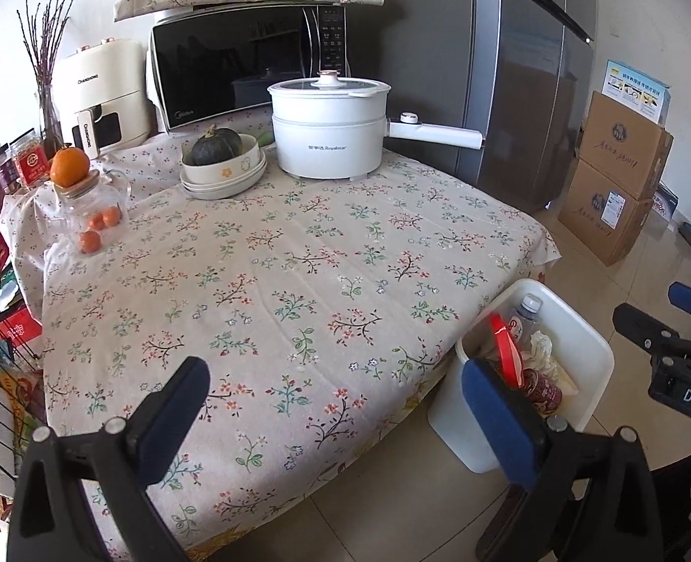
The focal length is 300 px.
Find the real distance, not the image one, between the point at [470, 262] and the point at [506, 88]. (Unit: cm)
47.3 cm or so.

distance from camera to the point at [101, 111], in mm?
425 mm from the camera.

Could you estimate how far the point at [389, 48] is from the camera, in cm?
67.2 cm, roughly.

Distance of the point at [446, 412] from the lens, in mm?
Depth: 445 mm.

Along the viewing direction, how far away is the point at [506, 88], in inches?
The camera is 20.4 in from the point at [506, 88].

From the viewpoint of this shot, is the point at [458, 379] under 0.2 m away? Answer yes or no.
no

